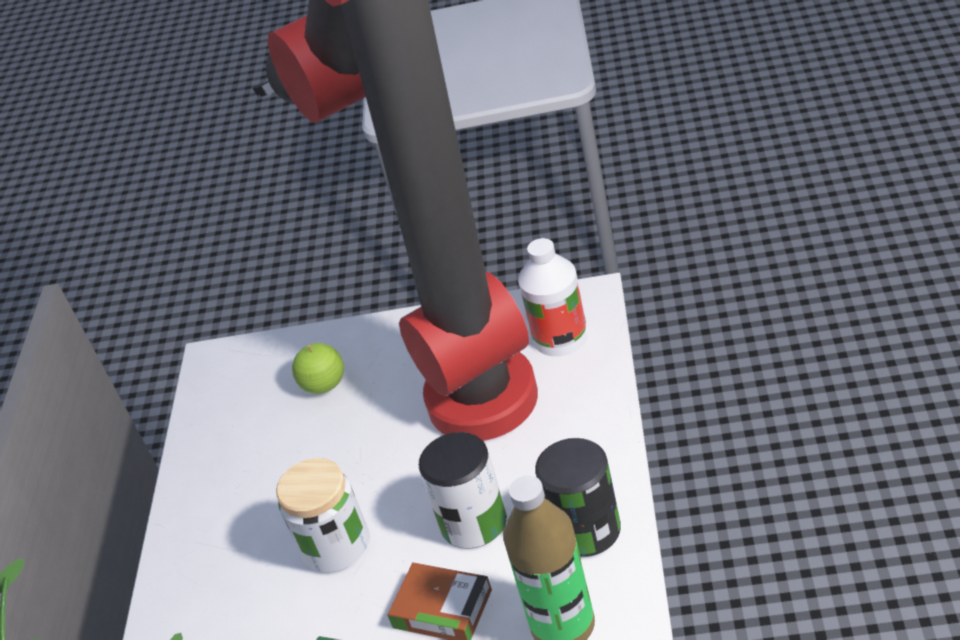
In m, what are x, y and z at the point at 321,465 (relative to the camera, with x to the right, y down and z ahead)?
(-0.167, 0.153, 1.432)

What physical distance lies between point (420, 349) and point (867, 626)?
38.27 inches

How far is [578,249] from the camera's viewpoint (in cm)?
287.3

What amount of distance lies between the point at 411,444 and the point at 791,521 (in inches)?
36.05

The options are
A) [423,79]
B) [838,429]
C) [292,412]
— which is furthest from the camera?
[838,429]

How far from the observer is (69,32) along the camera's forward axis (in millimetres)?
4103

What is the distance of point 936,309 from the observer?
2.535 metres

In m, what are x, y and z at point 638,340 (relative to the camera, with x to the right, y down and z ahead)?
(0.307, 0.040, 2.635)

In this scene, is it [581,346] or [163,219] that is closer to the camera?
[581,346]

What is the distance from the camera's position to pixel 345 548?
1438mm

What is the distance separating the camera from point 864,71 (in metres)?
3.135

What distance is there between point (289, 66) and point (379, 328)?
1.499 feet

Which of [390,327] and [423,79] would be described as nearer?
[423,79]

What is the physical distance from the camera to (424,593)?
1.384 m

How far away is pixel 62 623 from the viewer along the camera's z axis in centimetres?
160.0

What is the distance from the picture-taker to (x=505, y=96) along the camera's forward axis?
2.514 metres

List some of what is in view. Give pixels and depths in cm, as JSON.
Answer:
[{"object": "can", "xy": [581, 491], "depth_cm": 133.6}, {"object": "bottle", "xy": [552, 301], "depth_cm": 157.6}]

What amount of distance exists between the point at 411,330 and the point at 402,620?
12.52 inches
